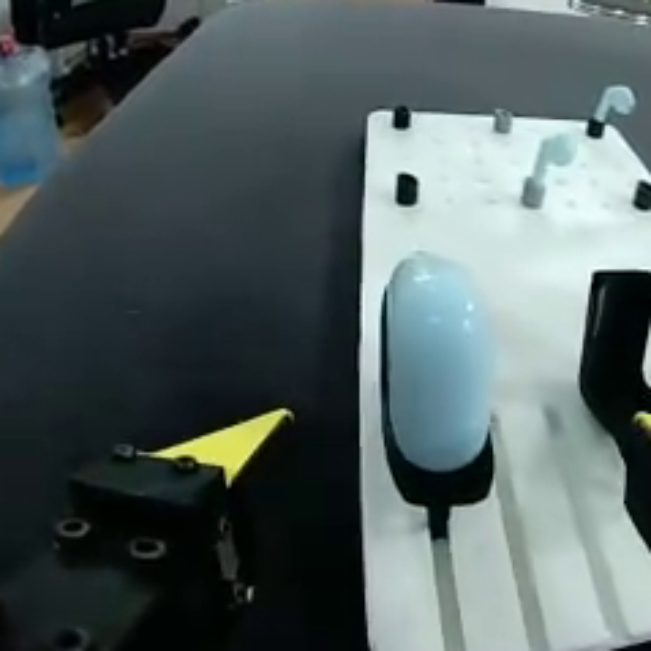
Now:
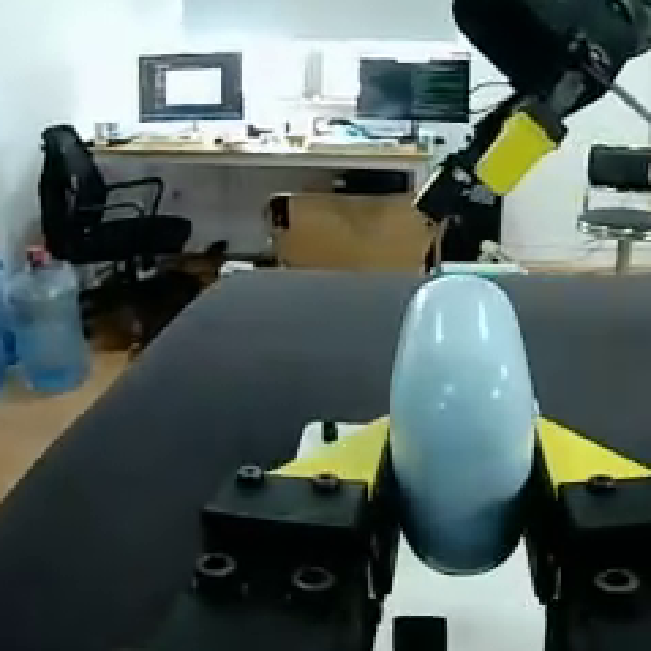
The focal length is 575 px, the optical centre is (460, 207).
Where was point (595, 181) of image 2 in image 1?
out of view
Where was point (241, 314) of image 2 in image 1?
[255, 36]
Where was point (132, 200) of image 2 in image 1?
out of view
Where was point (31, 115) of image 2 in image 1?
out of view
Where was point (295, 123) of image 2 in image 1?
out of view
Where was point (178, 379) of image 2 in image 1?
[198, 89]
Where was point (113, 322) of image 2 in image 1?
[84, 105]
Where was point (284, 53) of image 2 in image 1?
out of view
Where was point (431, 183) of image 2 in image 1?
out of view
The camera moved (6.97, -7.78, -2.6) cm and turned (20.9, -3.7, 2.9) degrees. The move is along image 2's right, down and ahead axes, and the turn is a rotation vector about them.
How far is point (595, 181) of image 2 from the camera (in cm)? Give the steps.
Same point in image 1: out of view, so can't triangulate
Depth ≈ 212.5 cm
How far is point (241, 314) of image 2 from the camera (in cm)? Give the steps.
Same point in image 1: (255, 36)
Lens distortion: too large to triangulate
Depth ≈ 57.5 cm
